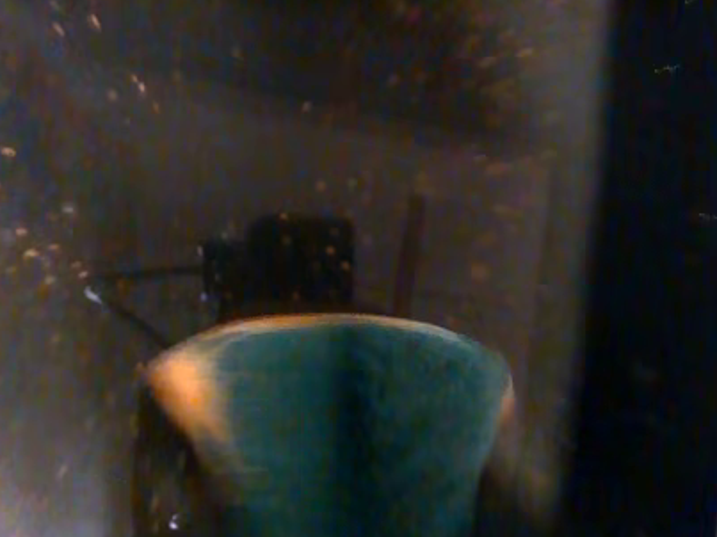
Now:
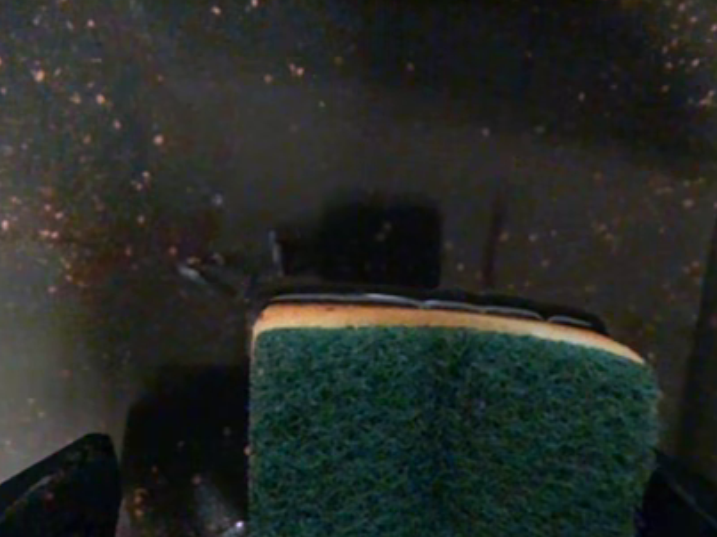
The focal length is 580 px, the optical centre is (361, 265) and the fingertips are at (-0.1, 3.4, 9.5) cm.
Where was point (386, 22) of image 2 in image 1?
[267, 25]
